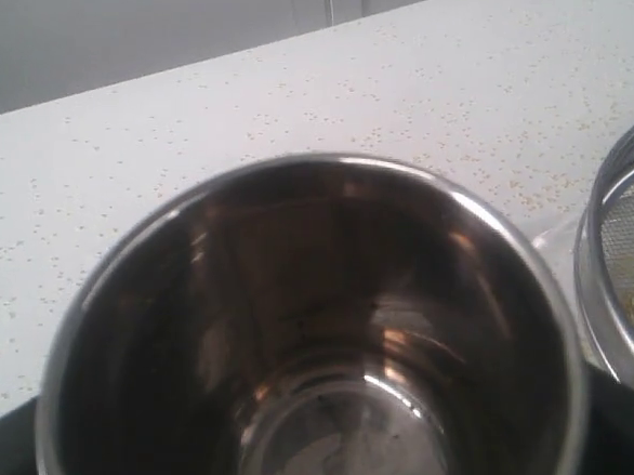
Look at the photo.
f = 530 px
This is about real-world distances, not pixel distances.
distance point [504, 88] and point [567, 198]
10.2 cm
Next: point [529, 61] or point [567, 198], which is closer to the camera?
point [567, 198]
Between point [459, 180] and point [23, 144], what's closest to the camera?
point [459, 180]
